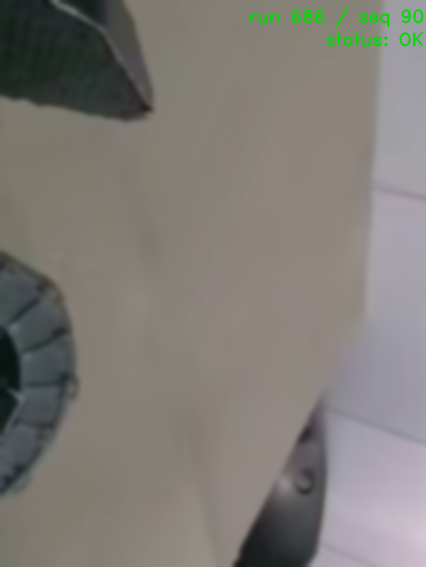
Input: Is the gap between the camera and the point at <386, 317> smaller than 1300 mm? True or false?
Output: true
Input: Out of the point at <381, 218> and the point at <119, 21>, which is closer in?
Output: the point at <119, 21>
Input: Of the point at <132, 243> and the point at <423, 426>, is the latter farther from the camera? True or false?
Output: true
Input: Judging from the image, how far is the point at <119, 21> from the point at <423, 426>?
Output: 873 mm
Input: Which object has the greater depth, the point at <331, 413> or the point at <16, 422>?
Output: the point at <331, 413>
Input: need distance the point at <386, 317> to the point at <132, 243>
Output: 540 mm
